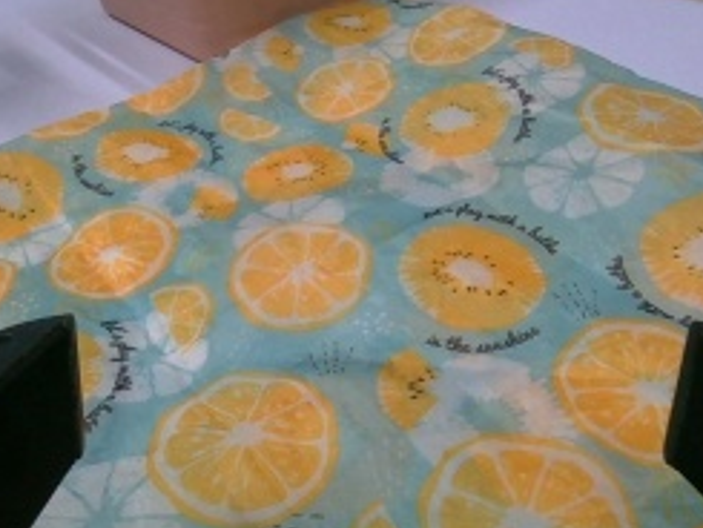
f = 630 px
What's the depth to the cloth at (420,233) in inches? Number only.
9.2
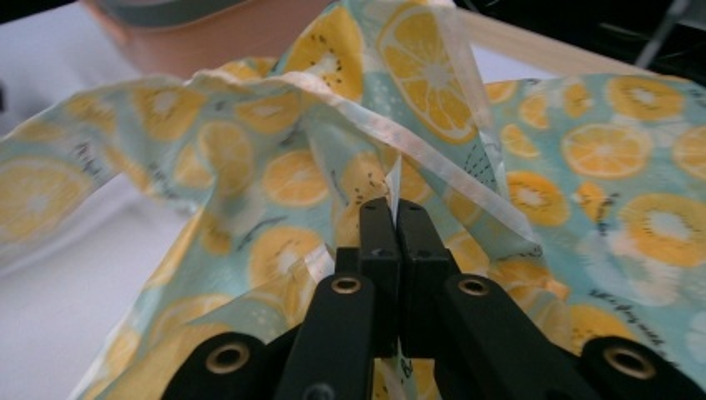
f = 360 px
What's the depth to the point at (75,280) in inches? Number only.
8.0
